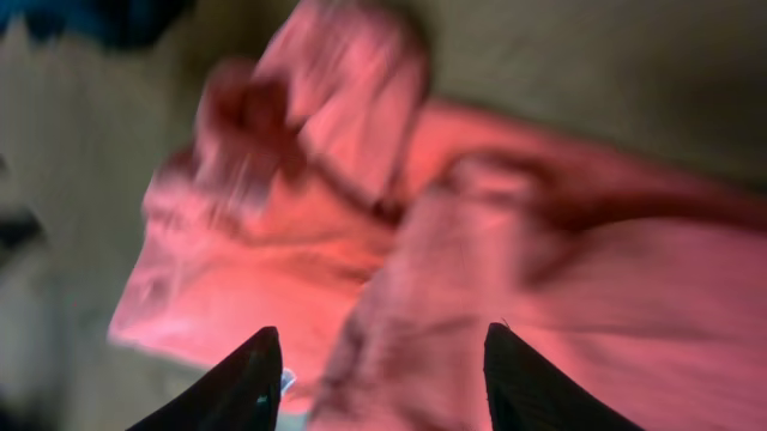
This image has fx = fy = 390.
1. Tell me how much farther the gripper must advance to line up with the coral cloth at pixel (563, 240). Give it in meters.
0.090 meters.
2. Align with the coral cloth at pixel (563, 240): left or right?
Right.
